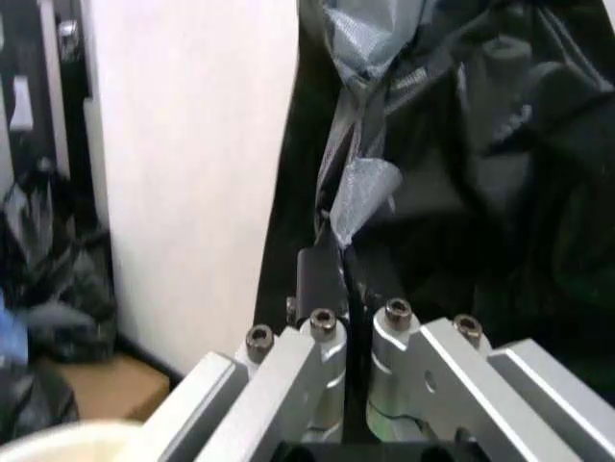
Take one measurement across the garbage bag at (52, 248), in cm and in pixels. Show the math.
Physical size ≈ 54.2 cm
Opposite edges: (43, 163), (65, 360)
Size in the image = √((65 - 43)² + (360 - 163)²) = 198 px
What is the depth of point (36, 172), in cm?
94.5
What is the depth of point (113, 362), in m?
0.72
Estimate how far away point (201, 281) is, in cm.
63.2
